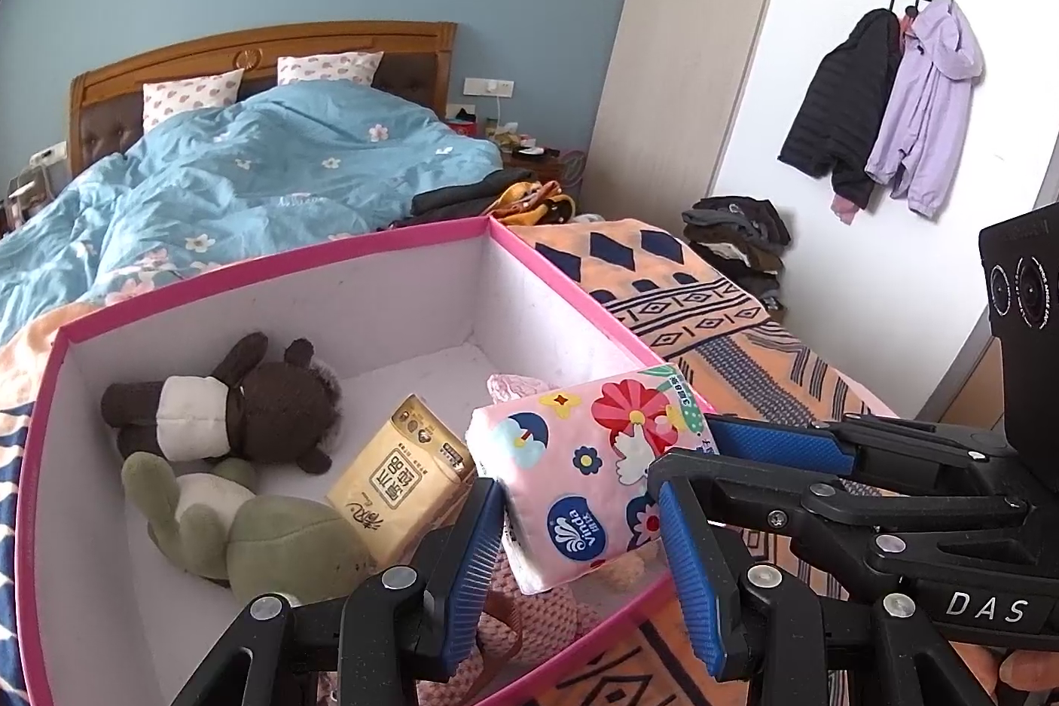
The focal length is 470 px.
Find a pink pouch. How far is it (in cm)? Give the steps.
Location: (571, 453)
Edge pixels: (570, 387), (628, 550)
Apparent size = √((628 - 570)² + (550 - 387)²) = 173 px
Real size ≈ 5.0 cm
Depth = focal length · real size / apparent size = 470 · 5.0 / 173 = 13.6 cm
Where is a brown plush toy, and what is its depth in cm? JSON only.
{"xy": [257, 410], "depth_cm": 20.2}
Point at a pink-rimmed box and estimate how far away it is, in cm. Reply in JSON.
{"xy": [424, 311], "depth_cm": 30.5}
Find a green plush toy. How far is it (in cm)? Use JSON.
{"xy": [290, 545], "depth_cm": 14.5}
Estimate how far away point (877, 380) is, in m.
1.351
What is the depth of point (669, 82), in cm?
175.2
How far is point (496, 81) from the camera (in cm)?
183.9
